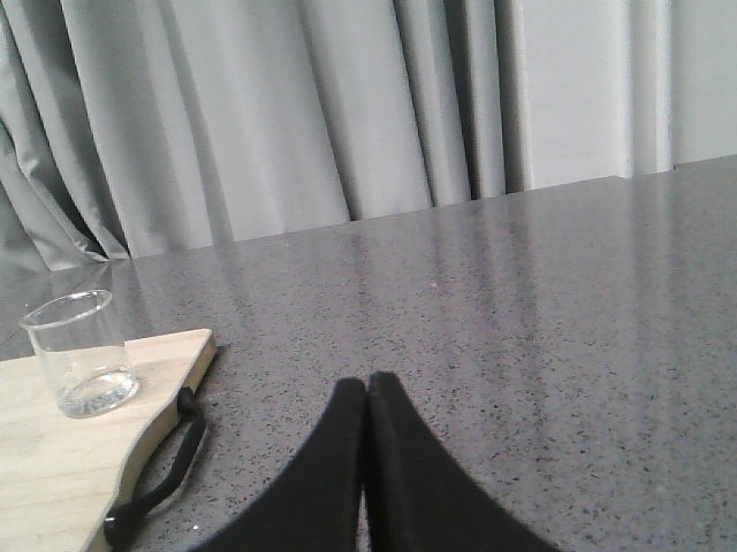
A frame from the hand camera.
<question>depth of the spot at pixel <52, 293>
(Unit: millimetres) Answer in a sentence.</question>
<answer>From where the picture was taken, the spot at pixel <52, 293> is about 646 mm away.</answer>
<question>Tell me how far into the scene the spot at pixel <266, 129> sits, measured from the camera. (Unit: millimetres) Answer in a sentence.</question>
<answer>Relative to the camera, the spot at pixel <266, 129> sits at a depth of 704 mm.</answer>
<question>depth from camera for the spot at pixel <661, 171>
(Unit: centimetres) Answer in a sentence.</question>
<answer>The z-distance from the camera to the spot at pixel <661, 171> is 73.1 cm.</answer>
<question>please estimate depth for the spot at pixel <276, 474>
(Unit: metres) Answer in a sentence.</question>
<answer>The camera is separated from the spot at pixel <276, 474> by 0.277 m.</answer>
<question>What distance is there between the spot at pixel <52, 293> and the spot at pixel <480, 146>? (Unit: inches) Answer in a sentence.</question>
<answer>The spot at pixel <52, 293> and the spot at pixel <480, 146> sit about 21.4 in from each other.</answer>
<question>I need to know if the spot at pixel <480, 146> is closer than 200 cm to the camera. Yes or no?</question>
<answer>Yes.</answer>
